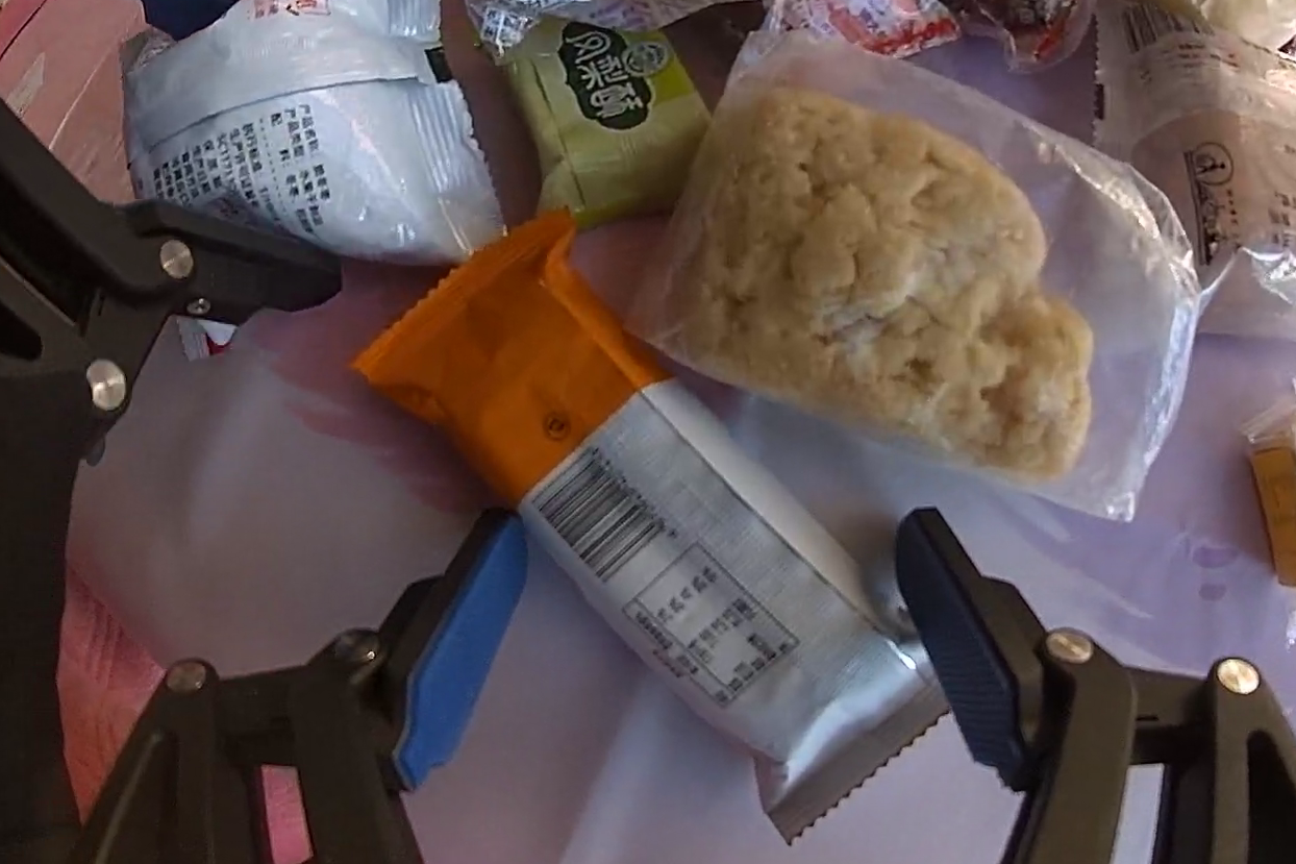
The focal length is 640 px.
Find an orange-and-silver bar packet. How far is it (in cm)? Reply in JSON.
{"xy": [646, 509], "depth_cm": 10.4}
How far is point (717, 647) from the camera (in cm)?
9.9
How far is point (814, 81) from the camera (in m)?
0.110
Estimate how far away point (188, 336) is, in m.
0.127
